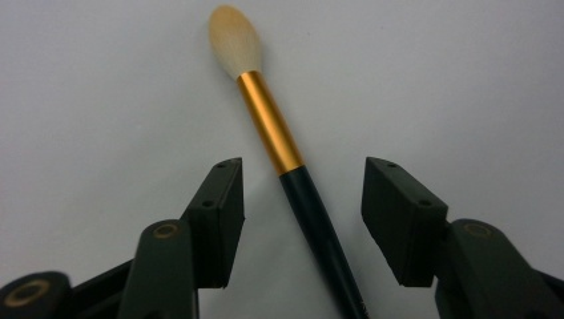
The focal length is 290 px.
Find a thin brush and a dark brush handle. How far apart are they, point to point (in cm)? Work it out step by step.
Thin brush: at (233, 36), depth: about 12.7 cm
Dark brush handle: at (306, 204), depth: about 11.9 cm
Gap across the image: about 7.9 cm
Depth gap = 12.7 - 11.9 = 0.8 cm
Distance = sqrt(gap across the image^2 + depth gap^2) = sqrt(7.9^2 + 0.8^2) = 7.9 cm
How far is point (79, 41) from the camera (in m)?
0.142
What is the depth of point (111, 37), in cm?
14.1
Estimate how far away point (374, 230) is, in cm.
9.3
